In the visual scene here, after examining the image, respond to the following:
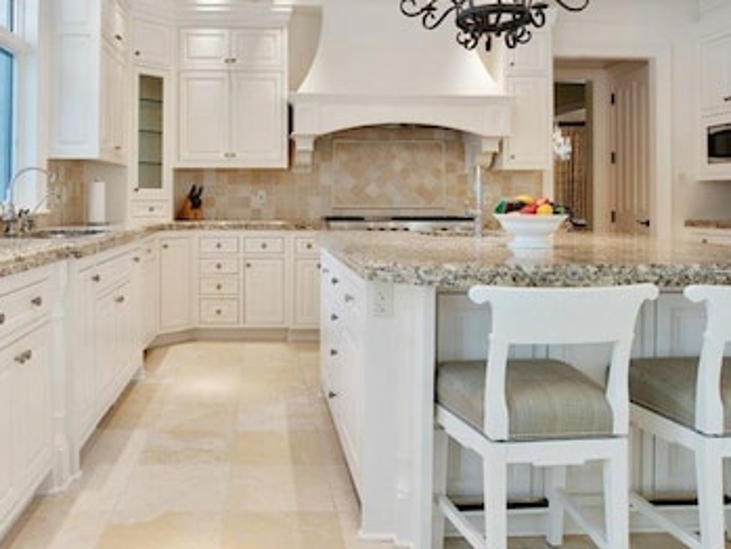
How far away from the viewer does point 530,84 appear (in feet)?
18.4

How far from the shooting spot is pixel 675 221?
6231mm

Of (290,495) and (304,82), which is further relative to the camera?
(304,82)

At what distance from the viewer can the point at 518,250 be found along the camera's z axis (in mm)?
2305

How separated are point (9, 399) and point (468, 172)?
15.2ft

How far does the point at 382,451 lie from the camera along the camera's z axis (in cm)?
214

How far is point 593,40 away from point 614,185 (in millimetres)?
1548

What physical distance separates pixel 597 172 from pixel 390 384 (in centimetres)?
550

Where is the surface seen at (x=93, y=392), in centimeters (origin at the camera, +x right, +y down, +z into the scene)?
(-116, 50, 278)

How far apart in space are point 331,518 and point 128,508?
699mm

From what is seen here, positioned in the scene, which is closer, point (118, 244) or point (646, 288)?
point (646, 288)

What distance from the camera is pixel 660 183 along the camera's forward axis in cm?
618

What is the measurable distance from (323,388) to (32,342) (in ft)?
5.85

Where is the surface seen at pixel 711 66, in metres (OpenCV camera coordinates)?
(2.87, -1.77, 5.96)

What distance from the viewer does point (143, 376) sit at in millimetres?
4025

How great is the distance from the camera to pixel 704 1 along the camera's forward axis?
5920 mm

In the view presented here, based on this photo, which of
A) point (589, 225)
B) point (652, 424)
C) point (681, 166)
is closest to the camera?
point (652, 424)

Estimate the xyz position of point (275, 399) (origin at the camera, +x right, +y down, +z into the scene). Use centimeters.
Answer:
(-50, 67, 366)

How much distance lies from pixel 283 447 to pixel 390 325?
1.11 m

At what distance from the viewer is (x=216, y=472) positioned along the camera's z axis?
2.64 m

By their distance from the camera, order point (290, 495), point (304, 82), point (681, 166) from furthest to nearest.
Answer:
1. point (681, 166)
2. point (304, 82)
3. point (290, 495)

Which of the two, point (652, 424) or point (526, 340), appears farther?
point (652, 424)

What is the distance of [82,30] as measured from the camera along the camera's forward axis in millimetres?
3779
